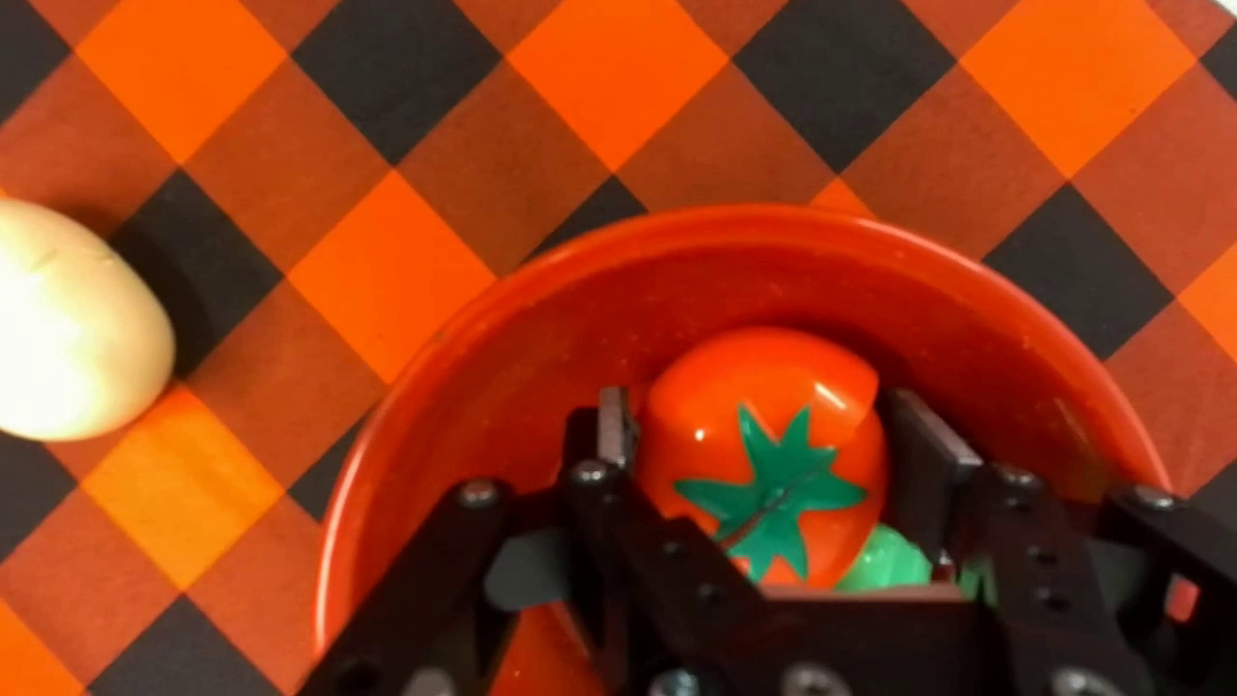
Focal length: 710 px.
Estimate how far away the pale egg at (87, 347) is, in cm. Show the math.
Actual span ~ 4.9 cm
Opposite edges: (87, 228), (87, 438)
Span in pixels = 438 - 228 = 210 px
Depth = focal length * actual span / span in pixels = 710 * 4.9 / 210 = 16.6 cm
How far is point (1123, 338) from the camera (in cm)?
17.5
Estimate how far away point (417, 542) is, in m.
0.106
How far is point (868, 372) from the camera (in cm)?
14.6
